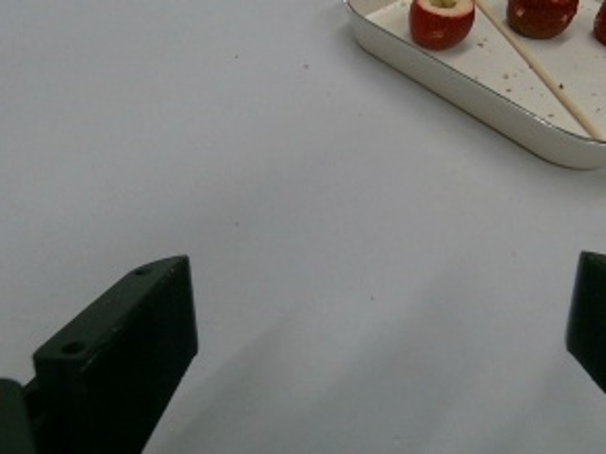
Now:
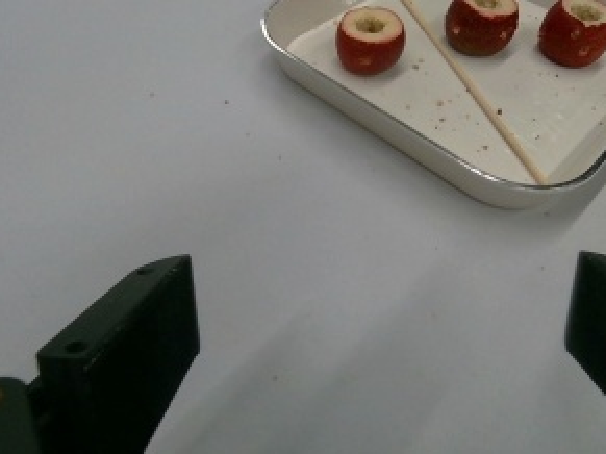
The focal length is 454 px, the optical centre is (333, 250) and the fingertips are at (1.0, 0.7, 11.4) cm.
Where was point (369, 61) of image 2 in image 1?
[441, 34]
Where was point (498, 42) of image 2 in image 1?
[559, 25]
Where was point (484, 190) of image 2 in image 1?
[556, 148]
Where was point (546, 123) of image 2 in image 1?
[605, 98]
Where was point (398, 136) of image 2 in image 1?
[472, 96]
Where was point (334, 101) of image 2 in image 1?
[408, 67]
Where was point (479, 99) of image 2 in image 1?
[542, 75]
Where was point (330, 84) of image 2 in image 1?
[407, 48]
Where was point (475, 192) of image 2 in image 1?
[546, 152]
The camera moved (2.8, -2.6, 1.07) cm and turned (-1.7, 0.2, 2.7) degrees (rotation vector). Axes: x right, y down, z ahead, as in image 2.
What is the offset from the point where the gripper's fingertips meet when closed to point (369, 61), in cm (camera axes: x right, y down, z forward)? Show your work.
Same point in image 1: (441, 34)
Lens distortion: small
Corrected for the turn = (441, 34) rotated by (1.7, -0.2, -2.7) degrees = (430, 13)
Parallax in x = 430 - 369 = 61 px
Pixels from centre = 430 - 333 = 97 px
Depth = (focal length * move right - pixels from centre * move ahead) / parallax = (454 * 2.8 - 97 * 1.07) / 61 = (1271.2 - 103.79) / 61 = 1167.41 / 61 = 19.1 cm
Right of the camera = (x - centre x) * depth / focal length = (369 - 333) * 19.1 / 454 = 1.5 cm
Down from the camera = (y - centre y) * depth / focal length = (61 - 250) * 19.1 / 454 = -8.0 cm
From the fingertips = (right, down, depth) - fingertips = (1.5, -8.0, 19.1) - (1.0, 0.7, 11.4) = (0.5, -8.7, 7.7) cm
If I closed now, would that point be between the fingertips? no
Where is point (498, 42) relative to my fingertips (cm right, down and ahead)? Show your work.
Same point in image 1: (559, 25)
Lens distortion: small
Corrected for the turn = (559, 25) rotated by (1.7, -0.2, -2.7) degrees = (549, -2)
Parallax in x = 549 - 498 = 51 px
Pixels from centre = 549 - 333 = 216 px
Depth = (focal length * move right - pixels from centre * move ahead) / parallax = (454 * 2.8 - 216 * 1.07) / 51 = (1271.2 - 231.12) / 51 = 1040.08 / 51 = 20.4 cm
Right of the camera = (x - centre x) * depth / focal length = (498 - 333) * 20.4 / 454 = 7.4 cm
Down from the camera = (y - centre y) * depth / focal length = (42 - 250) * 20.4 / 454 = -9.3 cm
From the fingertips = (right, down, depth) - fingertips = (7.4, -9.3, 20.4) - (1.0, 0.7, 11.4) = (6.4, -10.0, 9.0) cm
If I closed now, would that point be between the fingertips? no
